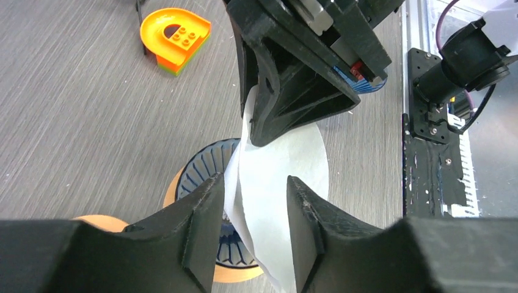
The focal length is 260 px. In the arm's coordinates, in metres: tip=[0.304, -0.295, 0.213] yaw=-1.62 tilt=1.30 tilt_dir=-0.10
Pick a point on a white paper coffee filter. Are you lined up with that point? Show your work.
White paper coffee filter: pixel (287, 165)
Going straight down, the gripper lands at: (249, 188)
Error right in the picture ≈ 0.029 m
Error up in the picture ≈ 0.022 m
Picture right, in the arm's axes = (cos(yaw), sin(yaw)) = (cos(-1.62), sin(-1.62)) = (-0.049, -0.999)
Picture up, in the arm's axes = (-sin(yaw), cos(yaw)) = (0.999, -0.049)
Move = error right × picture right + error up × picture up = 0.029 × (-0.049, -0.999) + 0.022 × (0.999, -0.049) = (0.021, -0.030) m
Goal = tip + move = (0.304, -0.295) + (0.021, -0.030) = (0.325, -0.325) m
Distance to move = √(0.021² + (-0.030)²) = 0.037 m
Lined up (within 0.02 m)? 0.037 ≥ 0.02, so no
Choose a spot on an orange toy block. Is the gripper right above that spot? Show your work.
Orange toy block: pixel (175, 36)
Going straight down, the gripper lands at: (249, 188)
Error right in the picture ≈ -0.092 m
Error up in the picture ≈ 0.258 m
Picture right, in the arm's axes = (cos(yaw), sin(yaw)) = (cos(-1.62), sin(-1.62)) = (-0.049, -0.999)
Picture up, in the arm's axes = (-sin(yaw), cos(yaw)) = (0.999, -0.049)
Move = error right × picture right + error up × picture up = -0.092 × (-0.049, -0.999) + 0.258 × (0.999, -0.049) = (0.262, 0.079) m
Goal = tip + move = (0.304, -0.295) + (0.262, 0.079) = (0.566, -0.216) m
Distance to move = √(0.262² + 0.079²) = 0.274 m
Lined up (within 0.02 m)? 0.274 ≥ 0.02, so no
